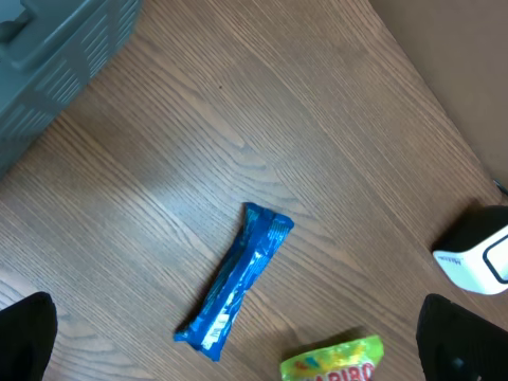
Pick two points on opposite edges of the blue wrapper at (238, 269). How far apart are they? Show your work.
Physical size ≈ 18.5 cm
Opposite edges: (196, 349), (271, 211)
Size in the image = √((271 − 196)² + (349 − 211)²) = 157 px
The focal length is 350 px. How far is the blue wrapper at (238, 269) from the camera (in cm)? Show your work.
Distance = focal length × physical size / size in the image = 350 × 18.5 / 157 = 41.2 cm
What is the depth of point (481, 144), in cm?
50.4
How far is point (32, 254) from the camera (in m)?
0.370
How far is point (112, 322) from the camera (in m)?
0.400
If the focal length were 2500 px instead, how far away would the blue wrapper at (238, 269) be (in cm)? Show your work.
Distance = focal length × physical size / size in the image = 2500 × 18.5 / 157 = 294.6 cm
